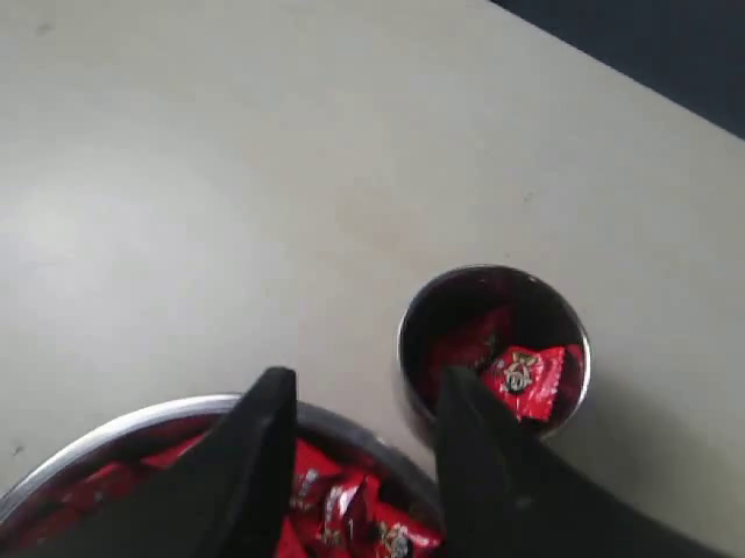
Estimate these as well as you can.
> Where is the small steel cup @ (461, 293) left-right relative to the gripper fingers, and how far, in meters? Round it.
Right 0.04m.
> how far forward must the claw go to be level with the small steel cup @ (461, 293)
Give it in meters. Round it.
Around 0.10m.
